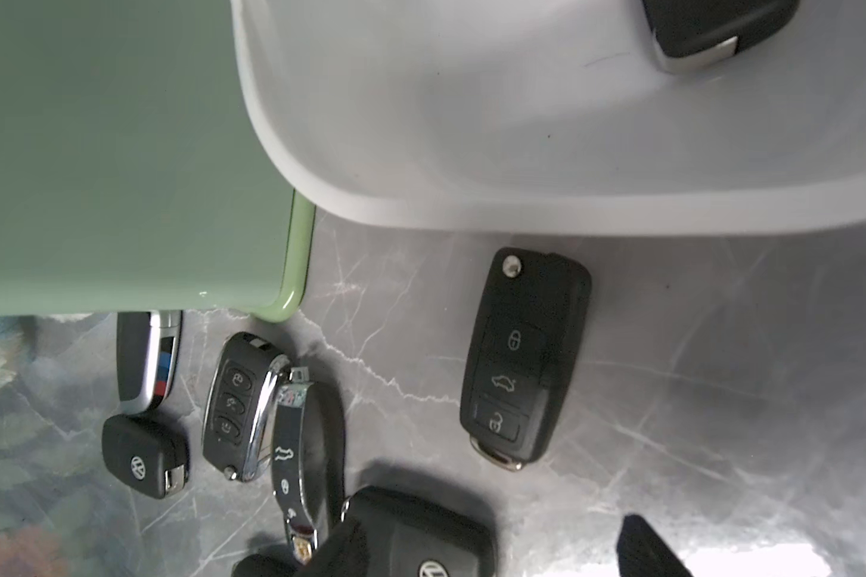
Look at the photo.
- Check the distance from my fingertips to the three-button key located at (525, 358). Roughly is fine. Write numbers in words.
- Forty-eight millimetres
